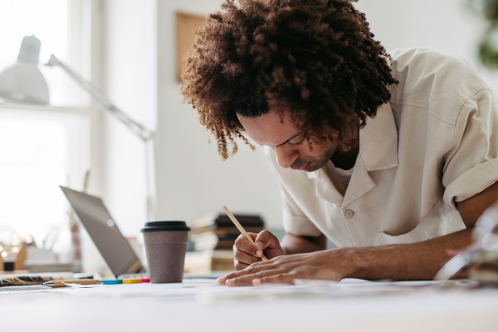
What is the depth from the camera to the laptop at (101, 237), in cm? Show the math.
Opposite edges: (61, 186), (142, 269)
True span across the view ≈ 30.6 cm
Apparent span = √((142 - 61)² + (269 - 186)²) = 116 px
Focal length ≈ 460 px
Distance from the camera = focal length · true span / apparent span = 460 · 30.6 / 116 = 121.3 cm
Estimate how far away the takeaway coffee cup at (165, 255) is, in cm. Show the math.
Opposite edges: (165, 220), (165, 282)
True span across the view ≈ 13.3 cm
Apparent span = 282 - 220 = 62 px
Distance from the camera = focal length · true span / apparent span = 460 · 13.3 / 62 = 98.7 cm
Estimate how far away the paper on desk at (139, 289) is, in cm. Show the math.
Opposite edges: (59, 292), (218, 286)
True span across the view ≈ 24.8 cm
Apparent span = √((218 - 59)² + (292 - 286)²) = 159 px
Distance from the camera = focal length · true span / apparent span = 460 · 24.8 / 159 = 71.7 cm
